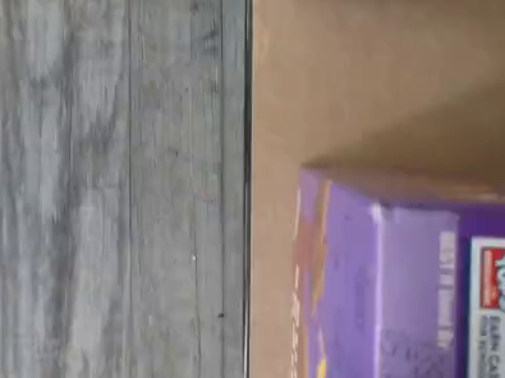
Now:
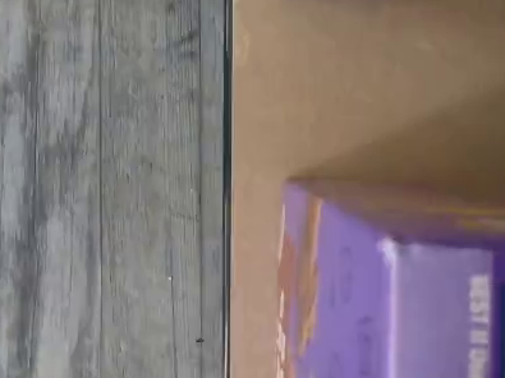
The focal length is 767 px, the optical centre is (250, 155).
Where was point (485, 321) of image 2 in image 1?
[451, 267]
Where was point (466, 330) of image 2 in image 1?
[436, 274]
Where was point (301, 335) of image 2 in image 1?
[312, 298]
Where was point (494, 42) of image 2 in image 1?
[494, 40]
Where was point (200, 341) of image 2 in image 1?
[221, 316]
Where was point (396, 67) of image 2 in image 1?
[404, 62]
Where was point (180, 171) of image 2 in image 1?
[204, 159]
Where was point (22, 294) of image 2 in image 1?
[58, 272]
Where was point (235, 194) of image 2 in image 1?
[255, 180]
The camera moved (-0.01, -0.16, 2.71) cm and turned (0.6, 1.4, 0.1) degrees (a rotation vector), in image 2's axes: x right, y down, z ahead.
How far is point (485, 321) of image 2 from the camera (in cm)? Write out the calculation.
Same point in image 1: (451, 267)
Lens distortion: small
Without the rotation = (451, 267) rotated by (-0.6, -1.4, -0.1) degrees = (432, 274)
Shift in x = 432 − 485 = -53 px
Pixels from centre = 432 − 250 = 182 px
Depth = (focal length × move right − pixels from centre × move ahead) ÷ shift = (767 × (-0.01) − 182 × 2.71) ÷ (-53) = (-7.67 − 493.22) ÷ (-53) = -500.89 ÷ (-53) = 9.5 cm
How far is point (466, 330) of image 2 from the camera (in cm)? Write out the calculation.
Same point in image 1: (436, 274)
Lens distortion: small
Without the rotation = (436, 274) rotated by (-0.6, -1.4, -0.1) degrees = (417, 281)
Shift in x = 417 − 466 = -49 px
Pixels from centre = 417 − 250 = 167 px
Depth = (focal length × move right − pixels from centre × move ahead) ÷ shift = (767 × (-0.01) − 167 × 2.71) ÷ (-49) = (-7.67 − 452.57) ÷ (-49) = -460.24 ÷ (-49) = 9.4 cm
